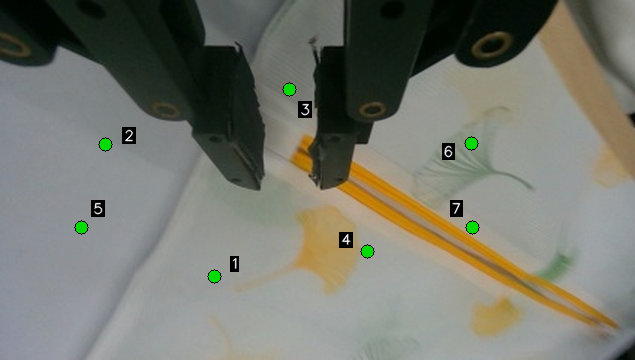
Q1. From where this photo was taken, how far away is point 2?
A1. Roughly 11.1 centimeters from the viewpoint.

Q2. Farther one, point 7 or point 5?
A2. Point 7 is the farther one.

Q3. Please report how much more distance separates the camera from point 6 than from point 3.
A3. The gap is 3.7 centimeters.

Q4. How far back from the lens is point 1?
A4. Maybe 14.7 centimeters.

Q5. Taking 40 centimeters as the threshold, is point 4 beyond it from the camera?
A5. nope

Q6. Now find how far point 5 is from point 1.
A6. Somewhere around 5.6 centimeters.

